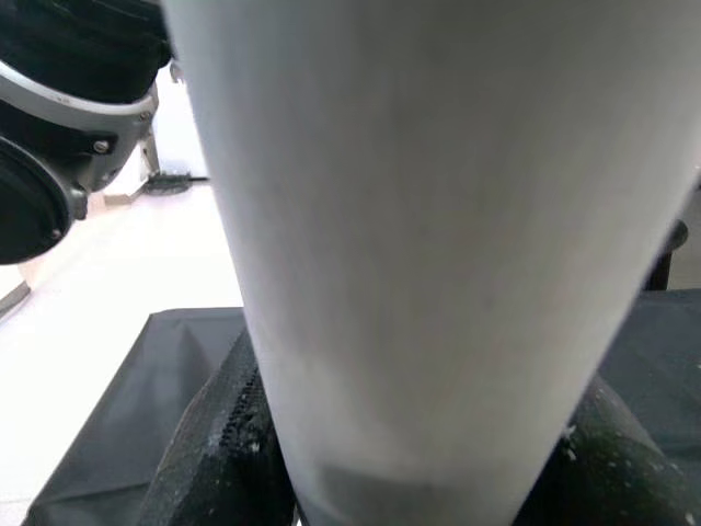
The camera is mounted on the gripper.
The spot at pixel (x=357, y=26) vs the spot at pixel (x=66, y=99), which is nearer the lens? Answer: The spot at pixel (x=357, y=26) and the spot at pixel (x=66, y=99) differ in depth, and the closer of them is the spot at pixel (x=357, y=26).
I wonder if the spot at pixel (x=138, y=77) is further away from the camera than the spot at pixel (x=198, y=454). Write 1 for yes and 0 for no. Answer: 1
Could you tell me how far apart the spot at pixel (x=102, y=158) and the leg @ (x=427, y=242) really are? Round it. Answer: Straight-line distance, the spot at pixel (x=102, y=158) to the leg @ (x=427, y=242): 7 inches.
At what distance from the camera does the leg @ (x=427, y=242) appear? Round it. Answer: Along the camera's viewing axis, the leg @ (x=427, y=242) is 2 inches out.
Where along the depth axis is the spot at pixel (x=61, y=117), counting from the camera? Round it. Answer: The distance from the camera to the spot at pixel (x=61, y=117) is 7 inches.
From the camera, how far is the spot at pixel (x=102, y=158)? Round it. Answer: The distance between the lens and the spot at pixel (x=102, y=158) is 7 inches.
Determine whether the spot at pixel (x=298, y=468) is located at a distance greater than 1.4 inches from the camera. Write 1 for yes and 0 for no. Answer: 1
